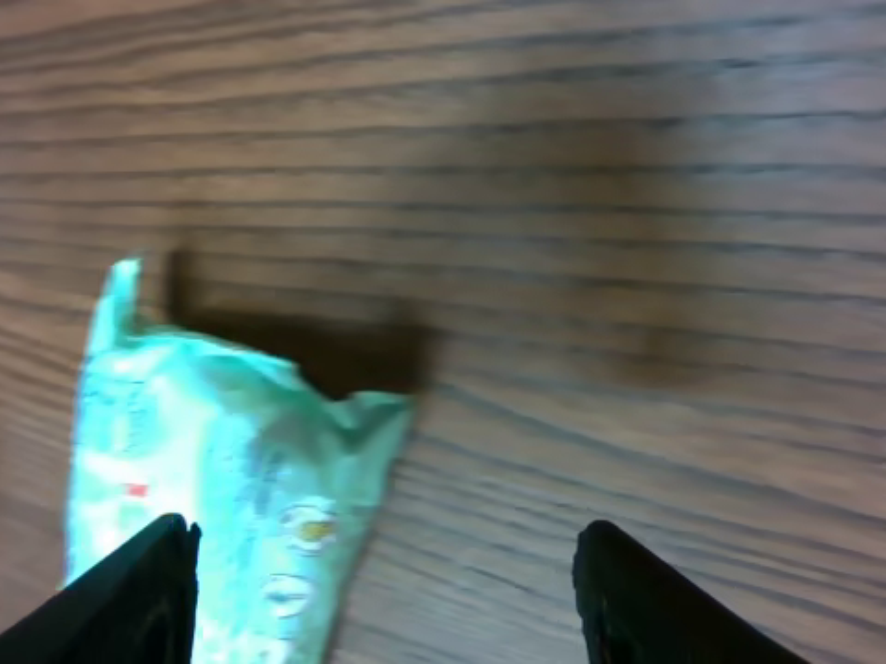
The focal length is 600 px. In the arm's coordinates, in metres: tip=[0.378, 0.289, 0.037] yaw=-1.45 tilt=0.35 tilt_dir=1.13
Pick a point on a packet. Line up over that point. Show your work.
Packet: at (235, 498)
Going straight down, the gripper lands at: (460, 441)
Gap right in the picture ≈ -0.039 m
Gap up in the picture ≈ -0.004 m
Picture right, in the arm's axes = (cos(yaw), sin(yaw)) = (cos(-1.45), sin(-1.45)) = (0.121, -0.993)
Picture up, in the arm's axes = (-sin(yaw), cos(yaw)) = (0.993, 0.121)
Move = gap right × picture right + gap up × picture up = -0.039 × (0.121, -0.993) + (-0.004) × (0.993, 0.121) = (-0.009, 0.038) m
Target = tip + move = (0.378, 0.289) + (-0.009, 0.038) = (0.369, 0.327) m
Length of the move = √((-0.009)² + 0.038²) = 0.039 m
Lined up before the move (within 0.02 m)? 0.039 ≥ 0.02, so no
